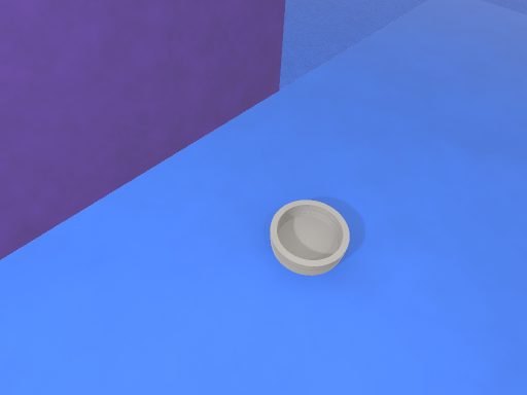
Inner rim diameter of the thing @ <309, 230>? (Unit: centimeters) 4.8
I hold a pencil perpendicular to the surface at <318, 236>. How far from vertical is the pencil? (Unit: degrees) 0
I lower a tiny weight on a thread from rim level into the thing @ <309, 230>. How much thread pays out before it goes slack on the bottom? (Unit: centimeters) 1.4
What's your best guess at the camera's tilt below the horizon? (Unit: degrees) 51
